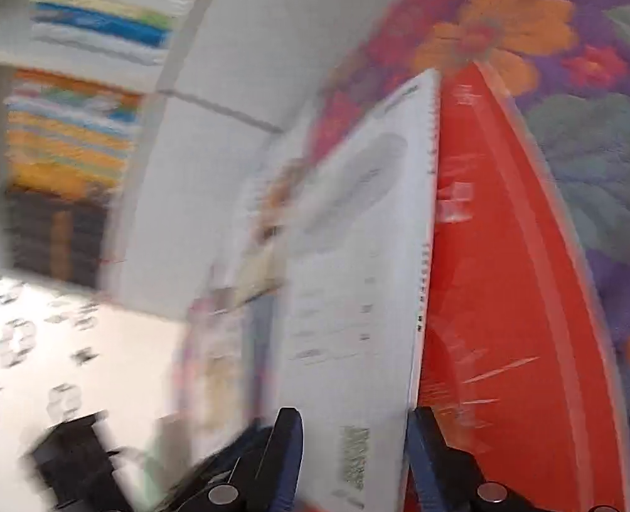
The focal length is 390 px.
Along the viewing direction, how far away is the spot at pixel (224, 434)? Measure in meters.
Depth: 0.325 m.
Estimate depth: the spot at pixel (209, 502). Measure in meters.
I'd estimate 0.070 m.
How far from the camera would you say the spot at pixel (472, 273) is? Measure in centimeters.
Close to 13.4 cm.
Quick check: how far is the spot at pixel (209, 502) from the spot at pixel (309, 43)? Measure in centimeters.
Around 41.9 cm, point to point.
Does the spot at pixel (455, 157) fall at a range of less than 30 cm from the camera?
Yep.
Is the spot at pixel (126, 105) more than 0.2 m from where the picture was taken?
Yep.
